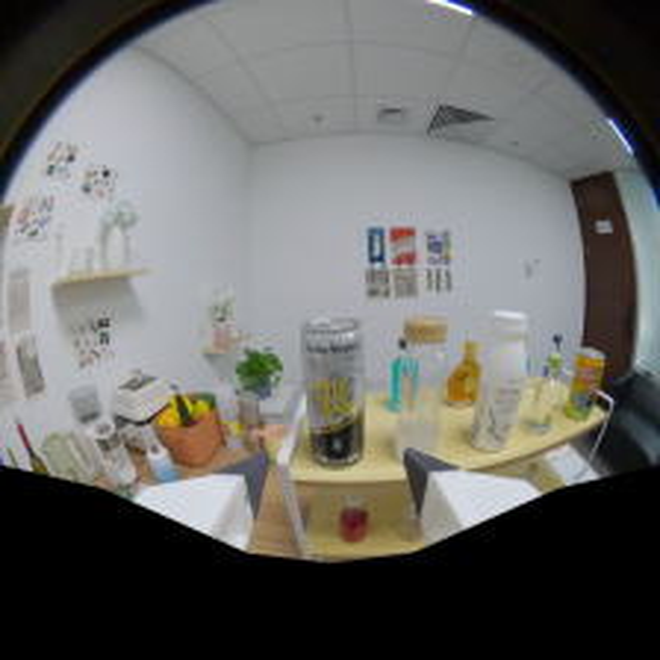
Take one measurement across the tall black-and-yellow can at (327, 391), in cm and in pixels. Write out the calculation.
True size ≈ 4.8 cm
Edge pixels: (307, 391), (363, 391)
Size in the image = 363 − 307 = 56 px
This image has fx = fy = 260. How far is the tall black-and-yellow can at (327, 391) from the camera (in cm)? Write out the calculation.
Distance from the camera = focal length × true size ÷ size in the image = 260 × 4.8 ÷ 56 = 22.3 cm
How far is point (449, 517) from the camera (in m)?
0.061
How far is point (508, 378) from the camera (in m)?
0.198
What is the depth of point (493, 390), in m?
0.208
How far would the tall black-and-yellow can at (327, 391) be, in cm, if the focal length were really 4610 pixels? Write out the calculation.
Distance from the camera = focal length × true size ÷ size in the image = 4610 × 4.8 ÷ 56 = 395.1 cm
